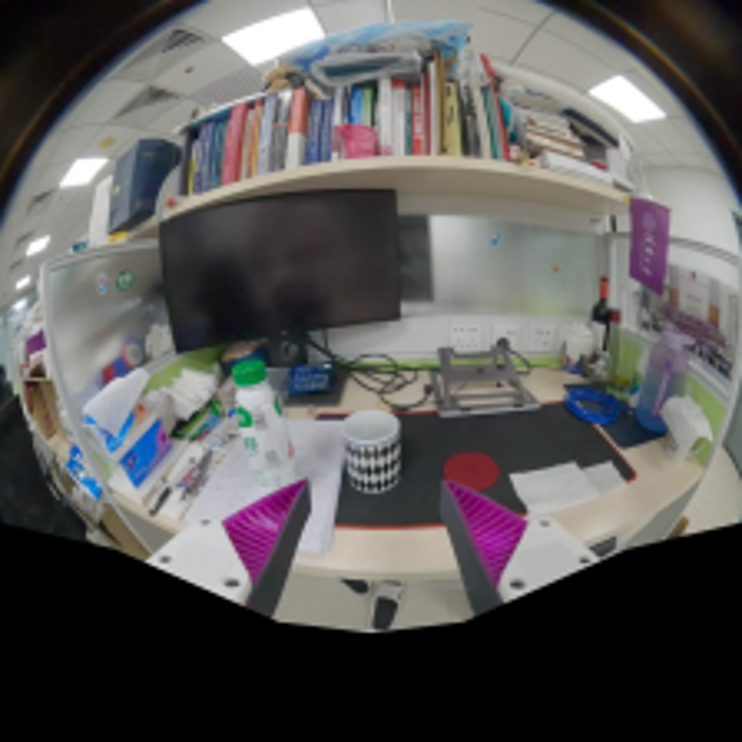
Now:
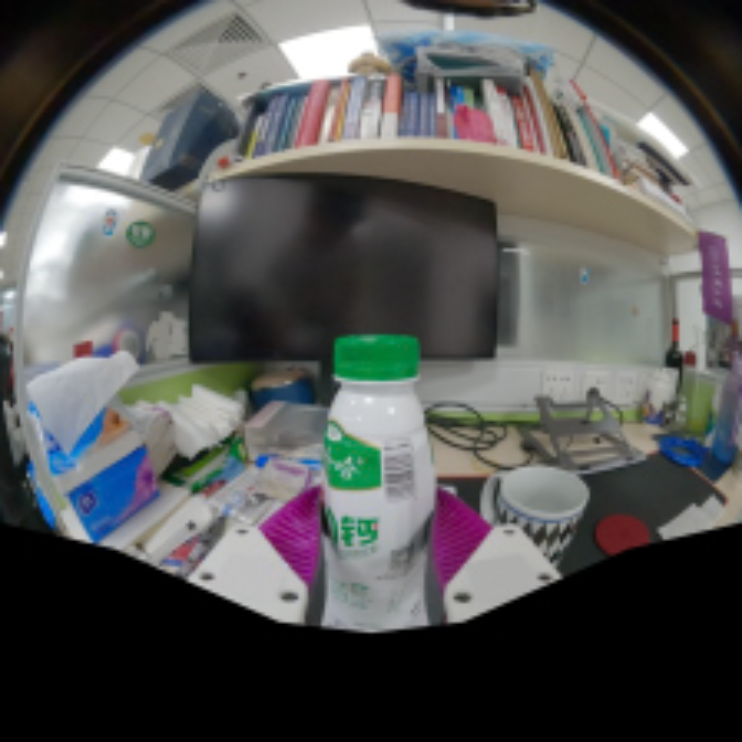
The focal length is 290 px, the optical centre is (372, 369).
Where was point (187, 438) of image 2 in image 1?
[182, 407]
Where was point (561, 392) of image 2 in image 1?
[469, 342]
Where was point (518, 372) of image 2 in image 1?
[427, 327]
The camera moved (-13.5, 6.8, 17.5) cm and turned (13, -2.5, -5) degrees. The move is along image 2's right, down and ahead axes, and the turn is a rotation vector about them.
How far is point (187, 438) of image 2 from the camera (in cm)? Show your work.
In image 1: (182, 407)
Lens distortion: too large to triangulate
Depth ~ 31.3 cm
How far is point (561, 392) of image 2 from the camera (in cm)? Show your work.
In image 1: (469, 342)
Lens distortion: too large to triangulate
Depth ~ 55.6 cm
